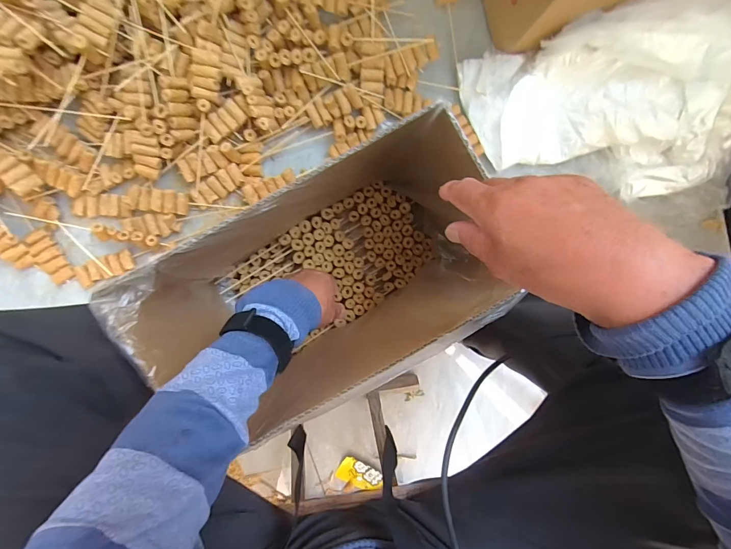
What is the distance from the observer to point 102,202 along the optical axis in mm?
609

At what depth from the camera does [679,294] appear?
0.169m

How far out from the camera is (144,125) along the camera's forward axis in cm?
54.5

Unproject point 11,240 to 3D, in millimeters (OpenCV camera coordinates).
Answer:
(-574, -56, 581)

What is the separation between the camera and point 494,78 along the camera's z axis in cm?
59.9

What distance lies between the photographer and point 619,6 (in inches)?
20.33

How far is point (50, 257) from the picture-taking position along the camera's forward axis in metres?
0.609

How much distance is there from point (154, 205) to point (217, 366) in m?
0.434

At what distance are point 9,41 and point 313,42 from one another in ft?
1.285

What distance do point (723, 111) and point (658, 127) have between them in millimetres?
143

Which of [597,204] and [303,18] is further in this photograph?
[303,18]

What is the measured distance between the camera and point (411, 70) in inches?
23.79

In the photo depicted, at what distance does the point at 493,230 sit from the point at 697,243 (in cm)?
70.3

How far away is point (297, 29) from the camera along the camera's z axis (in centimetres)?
56.3

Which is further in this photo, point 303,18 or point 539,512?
point 303,18

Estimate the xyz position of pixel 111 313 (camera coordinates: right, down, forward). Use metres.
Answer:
(-0.232, 0.036, 0.327)

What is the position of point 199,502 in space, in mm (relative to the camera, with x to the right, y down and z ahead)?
(-111, 152, 239)

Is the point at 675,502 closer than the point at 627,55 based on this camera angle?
Yes

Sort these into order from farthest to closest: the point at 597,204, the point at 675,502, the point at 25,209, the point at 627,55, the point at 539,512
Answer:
the point at 25,209 → the point at 627,55 → the point at 539,512 → the point at 675,502 → the point at 597,204

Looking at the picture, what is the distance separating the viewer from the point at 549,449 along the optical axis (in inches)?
11.81

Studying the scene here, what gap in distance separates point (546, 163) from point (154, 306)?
26.09 inches

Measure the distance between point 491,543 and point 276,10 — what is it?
727mm

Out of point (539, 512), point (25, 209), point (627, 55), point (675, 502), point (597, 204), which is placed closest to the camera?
point (597, 204)
